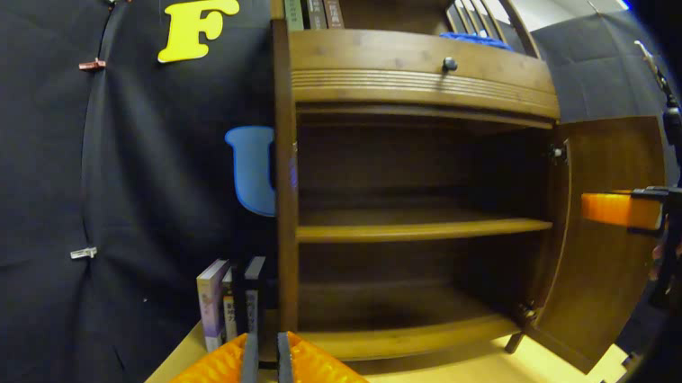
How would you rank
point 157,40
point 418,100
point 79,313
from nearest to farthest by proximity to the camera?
point 418,100
point 79,313
point 157,40

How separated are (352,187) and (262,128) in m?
0.344

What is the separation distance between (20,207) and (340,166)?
900mm

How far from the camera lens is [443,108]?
0.452 m

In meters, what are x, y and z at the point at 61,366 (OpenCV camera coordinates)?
(-0.796, 0.636, 0.393)

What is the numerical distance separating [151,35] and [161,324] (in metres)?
1.258

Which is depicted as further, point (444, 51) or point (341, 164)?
point (341, 164)

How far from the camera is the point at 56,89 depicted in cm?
49.0

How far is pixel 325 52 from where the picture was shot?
16.77 inches

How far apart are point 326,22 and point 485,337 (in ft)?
3.152

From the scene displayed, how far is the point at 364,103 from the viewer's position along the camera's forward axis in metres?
0.438

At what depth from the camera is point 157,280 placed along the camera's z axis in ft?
2.602

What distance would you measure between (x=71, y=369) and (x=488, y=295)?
1.362 metres

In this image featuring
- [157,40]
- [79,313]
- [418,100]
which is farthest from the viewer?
[157,40]

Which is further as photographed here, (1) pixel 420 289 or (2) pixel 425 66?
(1) pixel 420 289

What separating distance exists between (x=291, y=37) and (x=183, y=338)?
1160mm

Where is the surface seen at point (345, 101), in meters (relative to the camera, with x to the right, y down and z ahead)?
(0.012, -0.159, 0.431)

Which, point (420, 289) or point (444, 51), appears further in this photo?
point (420, 289)

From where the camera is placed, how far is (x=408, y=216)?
635 millimetres

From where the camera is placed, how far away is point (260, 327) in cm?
62.6

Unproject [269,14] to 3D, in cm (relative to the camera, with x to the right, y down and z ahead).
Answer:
(-20.6, -72.5, 83.3)

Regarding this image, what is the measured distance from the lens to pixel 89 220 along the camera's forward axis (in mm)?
665

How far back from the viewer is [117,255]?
0.738 metres
